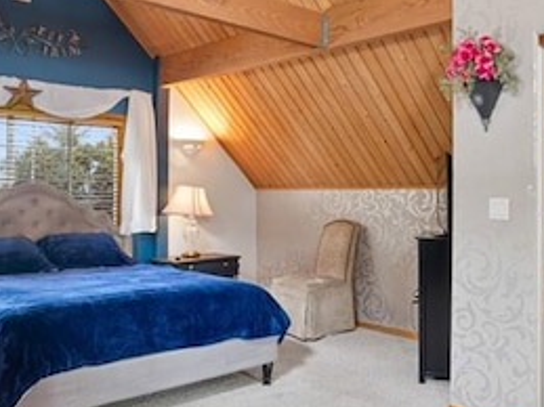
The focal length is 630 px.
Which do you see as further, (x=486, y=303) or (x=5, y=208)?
(x=5, y=208)

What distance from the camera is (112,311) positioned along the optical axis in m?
3.57

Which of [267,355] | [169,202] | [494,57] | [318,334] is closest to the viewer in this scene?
[494,57]

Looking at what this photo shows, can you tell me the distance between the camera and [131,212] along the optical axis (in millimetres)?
6133

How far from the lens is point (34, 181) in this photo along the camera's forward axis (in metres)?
5.73

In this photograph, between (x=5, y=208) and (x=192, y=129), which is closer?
(x=5, y=208)

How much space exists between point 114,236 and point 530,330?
4.00m

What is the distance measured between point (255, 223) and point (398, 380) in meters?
3.39

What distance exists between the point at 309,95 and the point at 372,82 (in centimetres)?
73

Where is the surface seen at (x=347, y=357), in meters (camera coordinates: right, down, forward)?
(0.60, 1.18, 4.78)

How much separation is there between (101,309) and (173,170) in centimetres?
317

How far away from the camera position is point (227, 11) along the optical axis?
3.91 meters

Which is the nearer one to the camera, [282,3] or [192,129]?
[282,3]

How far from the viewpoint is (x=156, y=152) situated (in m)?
6.40

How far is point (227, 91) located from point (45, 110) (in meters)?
1.58

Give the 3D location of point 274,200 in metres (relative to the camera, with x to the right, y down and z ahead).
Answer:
(0.06, -0.04, 6.98)

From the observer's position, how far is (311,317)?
535 centimetres

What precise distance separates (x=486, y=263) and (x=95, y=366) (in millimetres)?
2140

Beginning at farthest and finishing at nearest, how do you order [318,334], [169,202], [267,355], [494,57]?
[169,202]
[318,334]
[267,355]
[494,57]

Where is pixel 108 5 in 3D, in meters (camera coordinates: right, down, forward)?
(-1.47, -1.85, 6.17)

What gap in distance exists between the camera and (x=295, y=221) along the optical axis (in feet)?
21.9

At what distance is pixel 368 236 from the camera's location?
19.2 feet

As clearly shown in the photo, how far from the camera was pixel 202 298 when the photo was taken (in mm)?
3901
